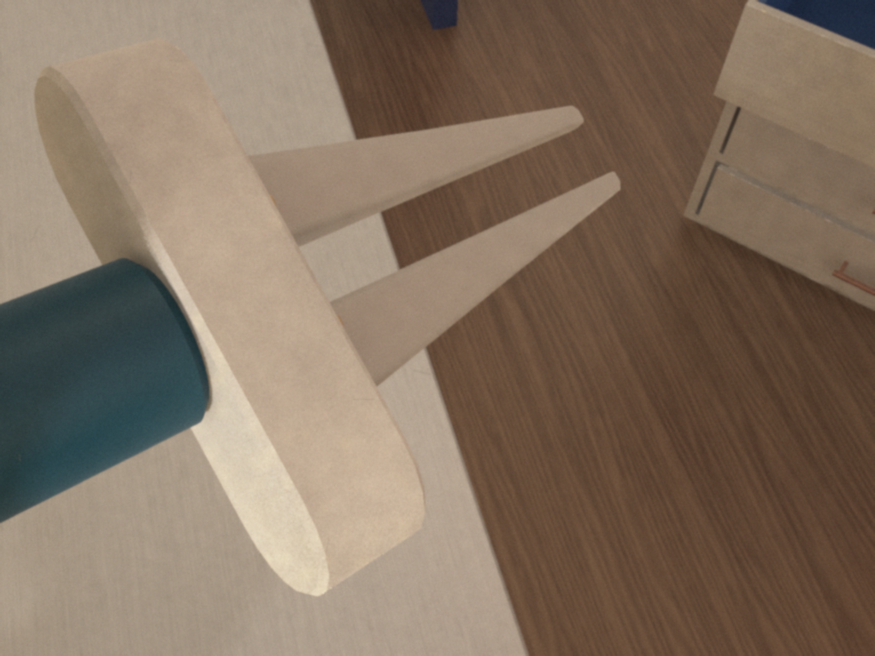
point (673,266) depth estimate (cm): 159.8
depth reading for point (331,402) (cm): 21.2
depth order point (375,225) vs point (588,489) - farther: point (588,489)
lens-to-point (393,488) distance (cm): 21.4
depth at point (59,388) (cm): 19.0
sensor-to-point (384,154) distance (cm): 26.0
